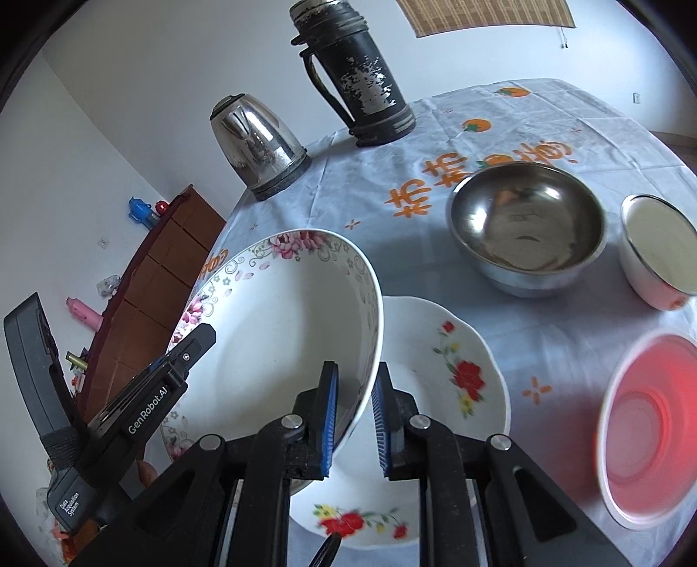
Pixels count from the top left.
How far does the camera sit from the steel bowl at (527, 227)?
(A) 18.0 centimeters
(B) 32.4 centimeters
(A)
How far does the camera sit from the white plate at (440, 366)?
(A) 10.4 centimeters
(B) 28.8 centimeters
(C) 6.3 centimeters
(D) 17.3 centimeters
(D)
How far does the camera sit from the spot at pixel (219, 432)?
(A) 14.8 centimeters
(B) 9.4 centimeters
(A)
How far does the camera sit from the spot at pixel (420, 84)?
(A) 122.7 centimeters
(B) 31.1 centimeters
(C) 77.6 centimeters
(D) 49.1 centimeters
(A)
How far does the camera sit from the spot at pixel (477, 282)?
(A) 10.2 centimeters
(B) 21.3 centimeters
(B)
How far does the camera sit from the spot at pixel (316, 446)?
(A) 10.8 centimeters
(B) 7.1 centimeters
(B)
